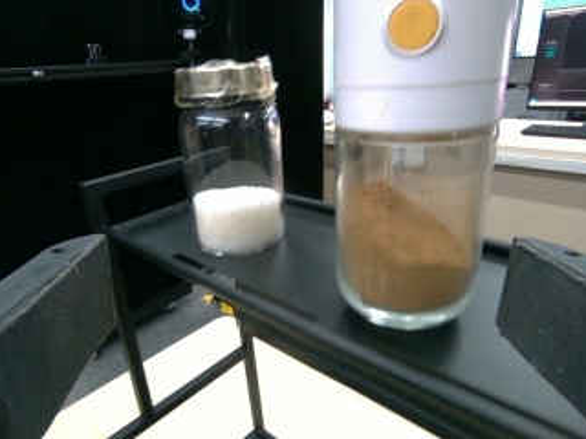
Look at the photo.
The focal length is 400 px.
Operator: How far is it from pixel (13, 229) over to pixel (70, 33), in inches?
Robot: roughly 23.9 in
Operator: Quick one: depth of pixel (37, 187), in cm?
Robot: roughly 113.2 cm
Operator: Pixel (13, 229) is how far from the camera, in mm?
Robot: roughly 1104 mm
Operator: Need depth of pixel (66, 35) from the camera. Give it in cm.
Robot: roughly 113.6 cm
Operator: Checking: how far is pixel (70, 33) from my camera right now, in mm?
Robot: roughly 1143 mm
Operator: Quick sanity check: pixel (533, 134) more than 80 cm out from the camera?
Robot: yes
